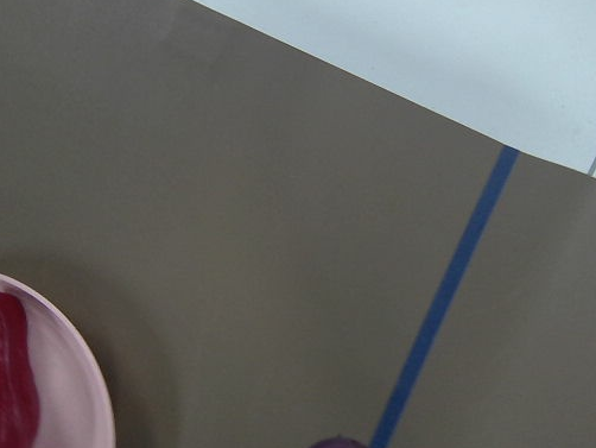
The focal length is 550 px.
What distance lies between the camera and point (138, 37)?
368mm

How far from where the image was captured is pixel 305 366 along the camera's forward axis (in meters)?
0.34

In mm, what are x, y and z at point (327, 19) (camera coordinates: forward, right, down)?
(427, 22, -157)

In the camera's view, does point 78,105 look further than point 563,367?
Yes

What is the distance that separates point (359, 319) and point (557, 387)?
12.3cm

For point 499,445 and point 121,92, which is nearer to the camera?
point 499,445

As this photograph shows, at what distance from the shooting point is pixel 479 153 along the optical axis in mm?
340

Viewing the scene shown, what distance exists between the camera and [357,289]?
33.9cm

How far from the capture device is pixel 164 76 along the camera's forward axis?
0.36 metres

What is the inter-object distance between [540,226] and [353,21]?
0.688ft

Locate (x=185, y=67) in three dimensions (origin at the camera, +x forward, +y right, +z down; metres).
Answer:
(0.363, -0.073, -0.102)

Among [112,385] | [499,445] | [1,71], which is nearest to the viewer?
[499,445]

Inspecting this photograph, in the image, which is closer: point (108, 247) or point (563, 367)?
point (563, 367)

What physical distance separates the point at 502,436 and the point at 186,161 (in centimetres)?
25.7

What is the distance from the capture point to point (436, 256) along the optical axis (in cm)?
33.6

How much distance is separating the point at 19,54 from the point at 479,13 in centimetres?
33.1

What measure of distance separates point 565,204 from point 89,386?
309 mm

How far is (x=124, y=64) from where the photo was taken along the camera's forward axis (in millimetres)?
367

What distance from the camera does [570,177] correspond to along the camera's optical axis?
1.096 feet

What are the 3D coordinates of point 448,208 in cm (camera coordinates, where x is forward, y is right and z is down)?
(33.8, 9.2, -0.9)

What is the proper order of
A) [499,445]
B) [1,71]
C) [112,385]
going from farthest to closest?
[1,71], [112,385], [499,445]

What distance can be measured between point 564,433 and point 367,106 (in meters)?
0.23

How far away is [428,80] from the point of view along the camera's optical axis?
41.4 centimetres
